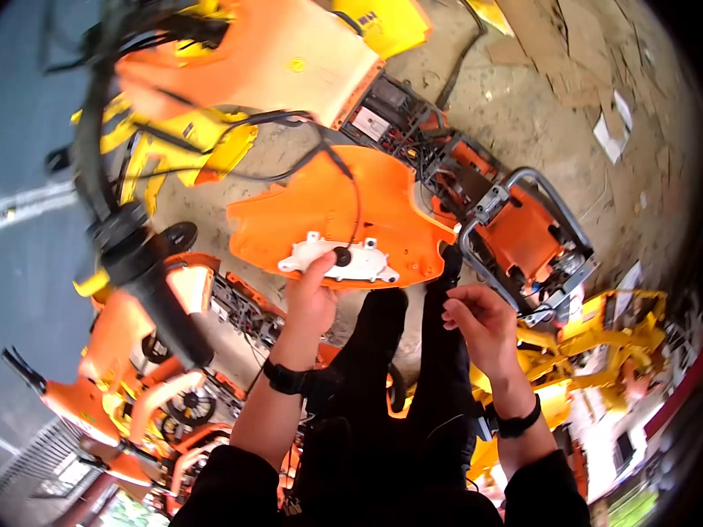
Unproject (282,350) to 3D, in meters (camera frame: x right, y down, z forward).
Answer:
(-0.086, 0.111, 0.322)

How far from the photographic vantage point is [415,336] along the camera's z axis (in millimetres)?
1228

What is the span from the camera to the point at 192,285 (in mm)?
933

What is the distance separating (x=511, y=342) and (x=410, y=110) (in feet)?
2.221

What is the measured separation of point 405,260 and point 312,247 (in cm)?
13.7

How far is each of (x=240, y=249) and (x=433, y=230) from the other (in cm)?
28.7

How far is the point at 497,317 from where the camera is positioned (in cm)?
27.7

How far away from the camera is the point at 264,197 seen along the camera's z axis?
355 mm

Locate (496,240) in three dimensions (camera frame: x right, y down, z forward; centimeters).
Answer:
(43.2, -6.7, 71.8)

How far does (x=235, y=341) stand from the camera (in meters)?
1.360

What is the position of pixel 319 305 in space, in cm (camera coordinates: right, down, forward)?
(-3.9, 5.2, 33.2)

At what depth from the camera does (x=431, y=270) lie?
382 millimetres

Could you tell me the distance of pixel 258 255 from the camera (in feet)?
1.167

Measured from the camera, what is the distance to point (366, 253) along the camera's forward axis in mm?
370

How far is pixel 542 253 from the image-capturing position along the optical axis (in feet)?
1.934
